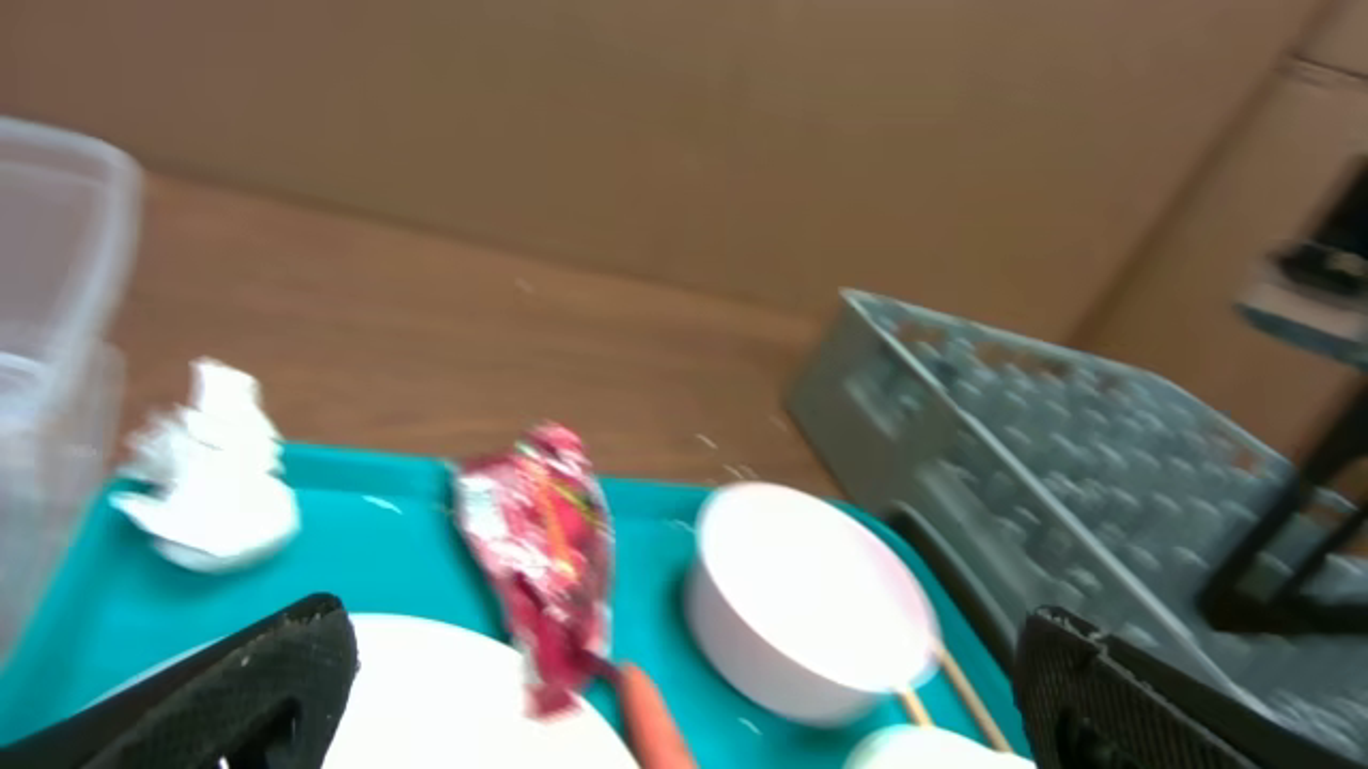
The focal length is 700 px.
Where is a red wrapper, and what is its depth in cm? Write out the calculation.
Pixel: (535, 522)
Edge pixels: (494, 590), (612, 543)
Apparent size = √((612 − 494)² + (590 − 543)²) = 127 px
True size ≈ 5.5 cm
Depth = focal length × true size ÷ apparent size = 700 × 5.5 ÷ 127 = 30.3 cm
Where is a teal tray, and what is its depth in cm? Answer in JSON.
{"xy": [131, 609], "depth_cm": 23.7}
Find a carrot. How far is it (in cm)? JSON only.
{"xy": [653, 733], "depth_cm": 25.9}
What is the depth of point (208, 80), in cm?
47.4
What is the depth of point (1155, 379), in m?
0.766
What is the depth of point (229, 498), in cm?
25.4
